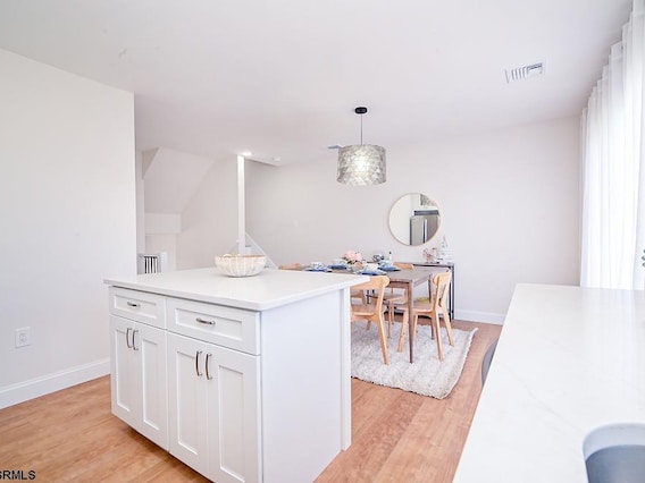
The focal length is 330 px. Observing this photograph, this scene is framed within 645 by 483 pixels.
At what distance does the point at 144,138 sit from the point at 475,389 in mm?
4626

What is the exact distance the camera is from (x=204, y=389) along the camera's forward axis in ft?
4.69

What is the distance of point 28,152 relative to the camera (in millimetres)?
2468

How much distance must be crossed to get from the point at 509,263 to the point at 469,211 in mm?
796

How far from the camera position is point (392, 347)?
3.21 metres

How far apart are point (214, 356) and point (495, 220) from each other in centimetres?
377

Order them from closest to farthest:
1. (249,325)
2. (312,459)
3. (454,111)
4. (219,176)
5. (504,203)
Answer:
(249,325) < (312,459) < (454,111) < (504,203) < (219,176)

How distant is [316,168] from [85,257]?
3.58 metres

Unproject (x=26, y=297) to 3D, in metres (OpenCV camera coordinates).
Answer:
(-2.10, 0.40, 2.46)

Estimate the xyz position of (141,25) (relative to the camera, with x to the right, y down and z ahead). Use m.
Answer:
(-1.07, -1.29, 2.03)

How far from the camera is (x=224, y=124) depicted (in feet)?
12.5

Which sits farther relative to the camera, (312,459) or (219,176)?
(219,176)

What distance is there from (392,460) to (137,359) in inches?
54.6

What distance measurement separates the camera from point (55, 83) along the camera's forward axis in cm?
258

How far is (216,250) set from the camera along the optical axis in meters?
5.78

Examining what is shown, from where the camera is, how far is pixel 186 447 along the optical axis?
60.3 inches

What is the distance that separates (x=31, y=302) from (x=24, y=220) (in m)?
0.59

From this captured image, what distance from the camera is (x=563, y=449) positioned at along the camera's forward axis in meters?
0.40

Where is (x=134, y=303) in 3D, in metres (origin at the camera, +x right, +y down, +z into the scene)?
(-0.97, 0.32, 1.77)

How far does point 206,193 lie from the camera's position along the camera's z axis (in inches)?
233

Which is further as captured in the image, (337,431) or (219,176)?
(219,176)

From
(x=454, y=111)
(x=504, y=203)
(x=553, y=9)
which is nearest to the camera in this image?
(x=553, y=9)

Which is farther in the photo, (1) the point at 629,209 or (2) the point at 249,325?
(1) the point at 629,209
